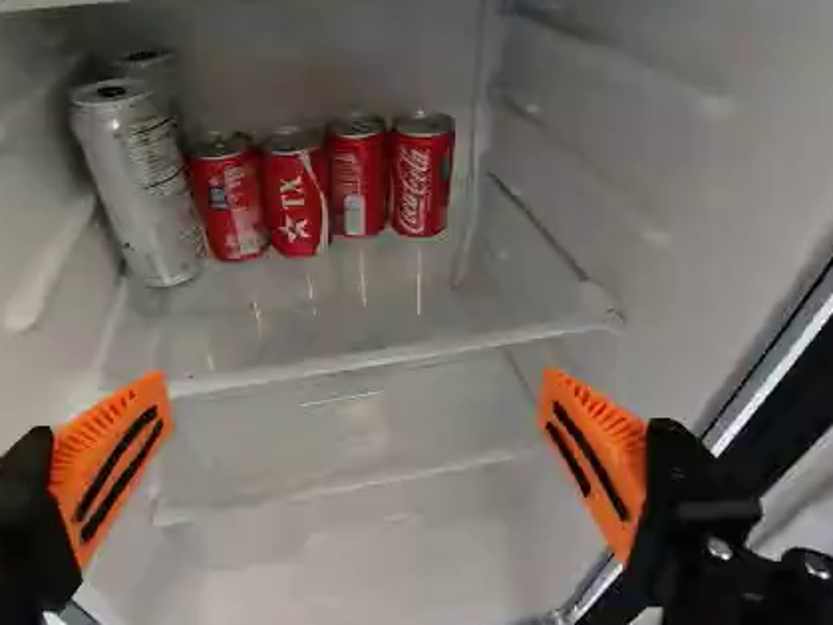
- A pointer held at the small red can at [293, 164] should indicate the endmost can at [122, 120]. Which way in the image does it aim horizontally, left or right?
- Left
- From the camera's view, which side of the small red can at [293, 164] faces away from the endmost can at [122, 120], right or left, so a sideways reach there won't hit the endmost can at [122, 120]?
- Right
